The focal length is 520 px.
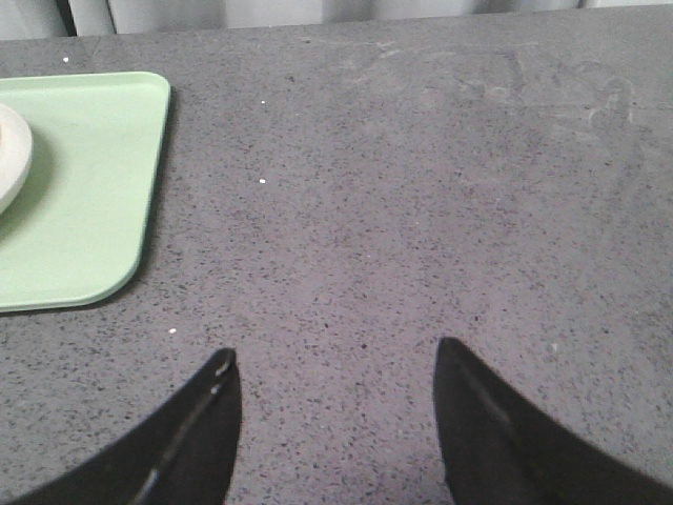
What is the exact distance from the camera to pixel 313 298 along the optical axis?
337 mm

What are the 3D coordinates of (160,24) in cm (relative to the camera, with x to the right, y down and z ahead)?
(-19.5, -24.3, 58.8)

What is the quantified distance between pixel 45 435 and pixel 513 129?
0.412 m

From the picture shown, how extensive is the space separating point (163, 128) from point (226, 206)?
10.8 cm

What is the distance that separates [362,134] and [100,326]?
26.0 cm

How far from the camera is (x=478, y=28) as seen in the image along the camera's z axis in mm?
581

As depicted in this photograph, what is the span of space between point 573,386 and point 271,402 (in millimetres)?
171

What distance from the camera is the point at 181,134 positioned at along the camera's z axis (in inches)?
17.90

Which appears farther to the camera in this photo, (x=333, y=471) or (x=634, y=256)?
(x=634, y=256)

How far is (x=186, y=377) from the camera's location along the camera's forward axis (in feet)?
0.986

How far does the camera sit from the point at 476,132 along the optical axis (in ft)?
1.493

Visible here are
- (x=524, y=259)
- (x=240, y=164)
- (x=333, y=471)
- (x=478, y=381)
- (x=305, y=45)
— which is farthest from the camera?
(x=305, y=45)

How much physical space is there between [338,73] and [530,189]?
0.751 ft

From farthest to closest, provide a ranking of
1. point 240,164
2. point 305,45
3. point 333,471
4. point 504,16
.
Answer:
1. point 504,16
2. point 305,45
3. point 240,164
4. point 333,471

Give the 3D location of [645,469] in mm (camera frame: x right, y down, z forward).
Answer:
(159, 117, 265)

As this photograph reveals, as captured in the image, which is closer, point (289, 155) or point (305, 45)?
point (289, 155)

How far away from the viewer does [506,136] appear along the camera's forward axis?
1.481ft

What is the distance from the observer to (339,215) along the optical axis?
387 millimetres

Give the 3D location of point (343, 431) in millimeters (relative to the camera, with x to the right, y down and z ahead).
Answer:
(5, 103, 279)

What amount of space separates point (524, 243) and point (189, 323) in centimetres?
23.4

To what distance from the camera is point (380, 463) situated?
10.55 inches

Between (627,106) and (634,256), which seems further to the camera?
(627,106)

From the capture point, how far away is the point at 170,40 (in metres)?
0.567
